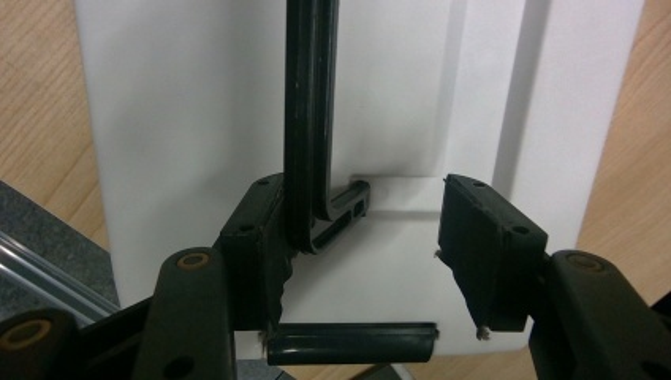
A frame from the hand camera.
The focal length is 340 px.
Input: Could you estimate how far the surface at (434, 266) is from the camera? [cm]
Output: About 13.6 centimetres.
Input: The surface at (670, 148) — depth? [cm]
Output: About 15.2 centimetres.
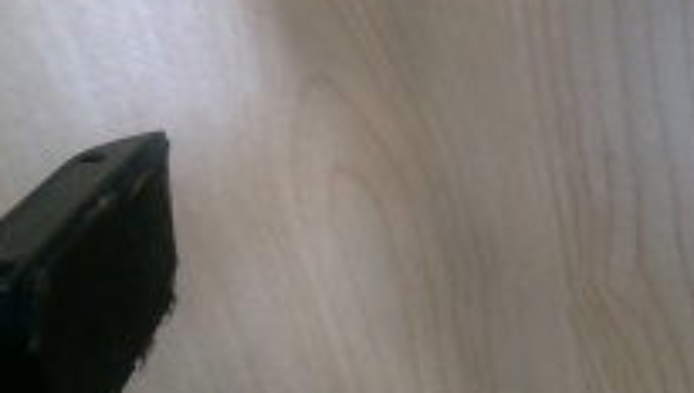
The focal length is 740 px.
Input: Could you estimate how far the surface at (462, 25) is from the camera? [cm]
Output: About 15.3 centimetres.
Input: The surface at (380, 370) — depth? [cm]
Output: About 18.4 centimetres.
